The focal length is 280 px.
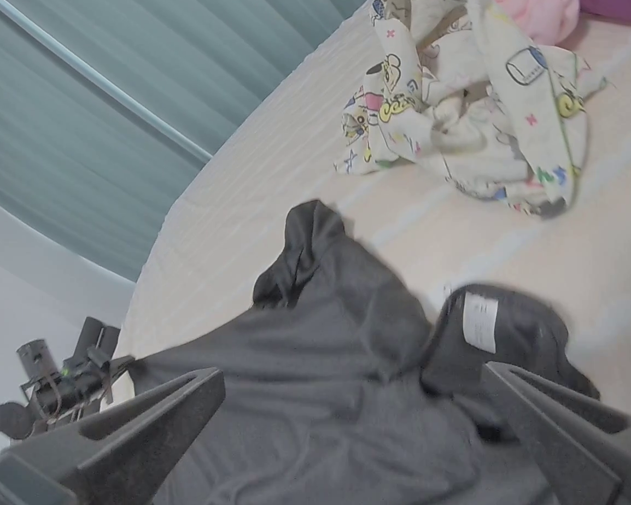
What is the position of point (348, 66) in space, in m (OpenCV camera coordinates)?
(0.067, -0.412, 0.550)

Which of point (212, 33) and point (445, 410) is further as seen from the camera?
point (212, 33)

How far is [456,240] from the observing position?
0.195 metres

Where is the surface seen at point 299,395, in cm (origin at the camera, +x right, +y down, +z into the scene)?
(-1.5, 12.2, 23.0)

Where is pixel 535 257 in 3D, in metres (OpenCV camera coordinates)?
(0.137, 0.005, 0.146)

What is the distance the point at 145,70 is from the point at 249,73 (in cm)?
56.4

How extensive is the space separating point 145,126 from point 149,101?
0.509ft

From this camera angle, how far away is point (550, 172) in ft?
0.430

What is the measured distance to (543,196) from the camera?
14.0 cm

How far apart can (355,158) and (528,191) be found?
0.646 feet

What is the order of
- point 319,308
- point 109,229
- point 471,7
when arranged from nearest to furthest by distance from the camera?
point 471,7 → point 319,308 → point 109,229

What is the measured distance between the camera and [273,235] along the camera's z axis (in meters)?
0.412

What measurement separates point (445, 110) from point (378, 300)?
0.517 feet

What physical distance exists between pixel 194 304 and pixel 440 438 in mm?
493

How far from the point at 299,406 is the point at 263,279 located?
0.147m

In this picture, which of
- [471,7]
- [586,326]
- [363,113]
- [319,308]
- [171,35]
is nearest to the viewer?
[586,326]

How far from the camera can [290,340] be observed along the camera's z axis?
27.2 centimetres

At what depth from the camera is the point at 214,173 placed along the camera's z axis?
39.63 inches

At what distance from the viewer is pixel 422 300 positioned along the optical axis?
0.195 m

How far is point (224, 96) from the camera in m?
1.354

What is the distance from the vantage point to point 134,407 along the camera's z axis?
64 mm

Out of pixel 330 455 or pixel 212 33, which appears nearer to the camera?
pixel 330 455

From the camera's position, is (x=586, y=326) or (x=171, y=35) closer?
(x=586, y=326)
